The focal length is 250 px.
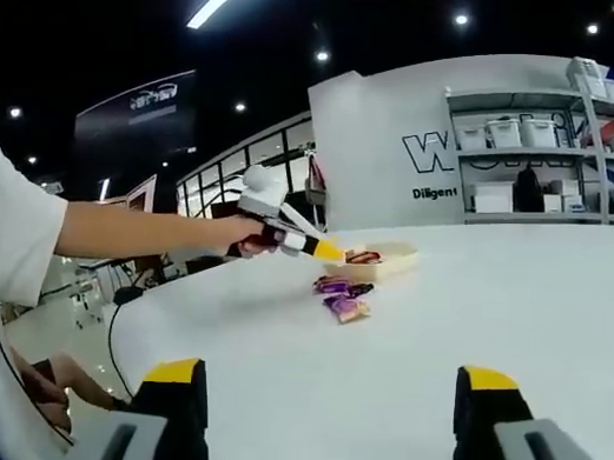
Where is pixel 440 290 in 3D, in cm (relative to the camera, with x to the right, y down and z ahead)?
(19.7, 8.6, 32.2)

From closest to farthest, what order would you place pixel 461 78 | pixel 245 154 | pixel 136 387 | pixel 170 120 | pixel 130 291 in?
pixel 136 387, pixel 130 291, pixel 170 120, pixel 461 78, pixel 245 154

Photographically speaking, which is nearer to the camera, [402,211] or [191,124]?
[191,124]

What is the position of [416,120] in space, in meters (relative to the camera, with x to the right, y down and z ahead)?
(1.171, -1.242, 2.361)

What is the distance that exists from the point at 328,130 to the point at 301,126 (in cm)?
96.1

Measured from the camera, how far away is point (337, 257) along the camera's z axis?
14.75 inches

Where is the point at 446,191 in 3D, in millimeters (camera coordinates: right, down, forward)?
(1454, -443, 2313)

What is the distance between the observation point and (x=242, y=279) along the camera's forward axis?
0.586 m

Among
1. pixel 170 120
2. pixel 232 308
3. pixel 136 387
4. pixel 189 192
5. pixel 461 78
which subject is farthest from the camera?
pixel 189 192

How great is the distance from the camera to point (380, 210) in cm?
274.3

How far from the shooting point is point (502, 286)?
0.274m

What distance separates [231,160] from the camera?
15.087 ft

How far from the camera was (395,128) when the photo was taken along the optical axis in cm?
250.5

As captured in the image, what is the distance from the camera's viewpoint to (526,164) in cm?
169.6

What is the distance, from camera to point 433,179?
2.376 meters

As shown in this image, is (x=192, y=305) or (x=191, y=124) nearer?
(x=192, y=305)

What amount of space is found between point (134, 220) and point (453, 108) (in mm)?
2546

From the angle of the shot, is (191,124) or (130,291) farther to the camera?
(191,124)

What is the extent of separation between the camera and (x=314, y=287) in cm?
44.1

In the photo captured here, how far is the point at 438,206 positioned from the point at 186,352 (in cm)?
267.0

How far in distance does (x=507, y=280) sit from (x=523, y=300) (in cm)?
8.2

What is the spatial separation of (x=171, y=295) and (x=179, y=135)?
1.842ft

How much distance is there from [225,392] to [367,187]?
2.781 meters
